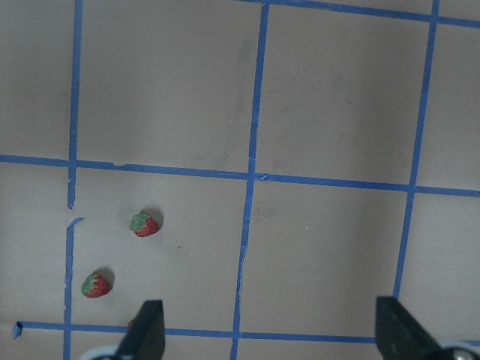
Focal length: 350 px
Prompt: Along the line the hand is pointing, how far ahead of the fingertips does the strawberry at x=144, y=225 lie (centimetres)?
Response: Around 29.7 cm.

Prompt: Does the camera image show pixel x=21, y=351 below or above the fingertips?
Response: Below.

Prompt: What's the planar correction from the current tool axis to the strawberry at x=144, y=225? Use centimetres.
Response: 14.3 cm left, 3.2 cm down.

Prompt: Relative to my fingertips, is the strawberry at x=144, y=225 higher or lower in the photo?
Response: Higher.

